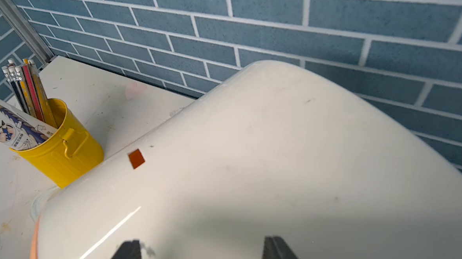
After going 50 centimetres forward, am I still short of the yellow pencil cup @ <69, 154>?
No.
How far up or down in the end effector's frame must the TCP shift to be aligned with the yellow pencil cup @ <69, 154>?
15.6 centimetres down.
